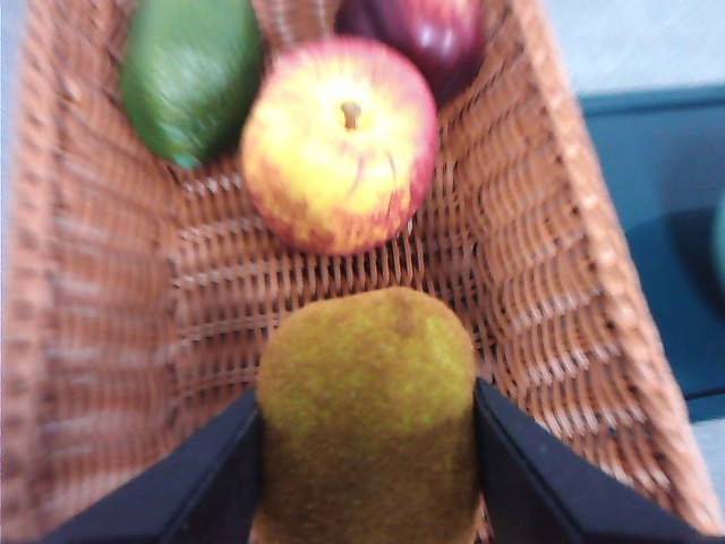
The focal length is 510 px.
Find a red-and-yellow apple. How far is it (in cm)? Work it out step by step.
Location: (341, 141)
Edges: (253, 108), (429, 183)
Apparent size = √((429 − 253)² + (183 − 108)²) = 191 px
True size ≈ 6.4 cm
Depth = focal length × true size ÷ apparent size = 510 × 6.4 ÷ 191 = 17.1 cm
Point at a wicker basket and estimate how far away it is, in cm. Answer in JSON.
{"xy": [103, 341], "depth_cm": 17.3}
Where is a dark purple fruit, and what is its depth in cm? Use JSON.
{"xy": [425, 34], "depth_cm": 19.1}
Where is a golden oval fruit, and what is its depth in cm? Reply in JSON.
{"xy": [368, 409], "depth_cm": 9.9}
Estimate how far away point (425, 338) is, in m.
0.106
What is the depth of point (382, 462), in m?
0.098
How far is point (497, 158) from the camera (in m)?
0.214
